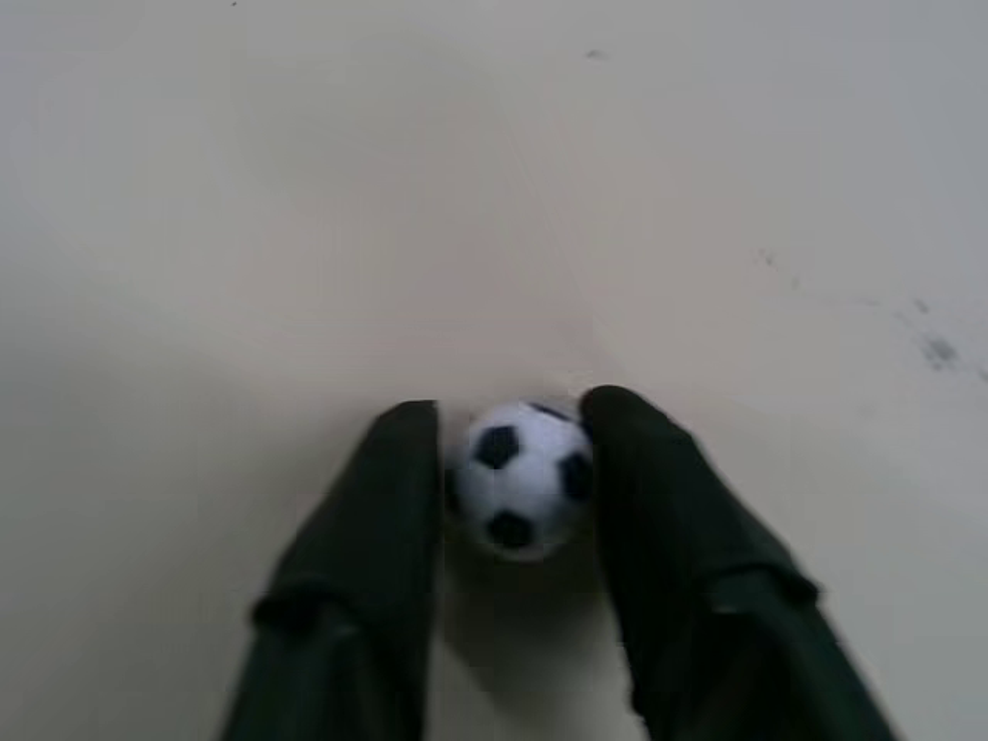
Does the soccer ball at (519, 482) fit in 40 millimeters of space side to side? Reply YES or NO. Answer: YES.
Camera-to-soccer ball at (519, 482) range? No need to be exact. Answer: Roughly 79 millimeters.
